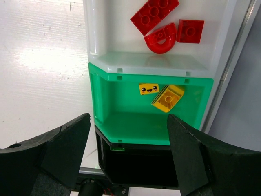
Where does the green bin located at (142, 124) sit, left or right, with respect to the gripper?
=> The lateral correction needed for the green bin located at (142, 124) is to the right.
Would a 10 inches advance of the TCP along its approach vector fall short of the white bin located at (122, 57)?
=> no
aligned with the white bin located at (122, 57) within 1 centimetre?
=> no
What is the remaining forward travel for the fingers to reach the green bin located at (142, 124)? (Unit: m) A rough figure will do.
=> Depth-wise, along the approach, the green bin located at (142, 124) lies in front of the fingers by 0.07 metres.
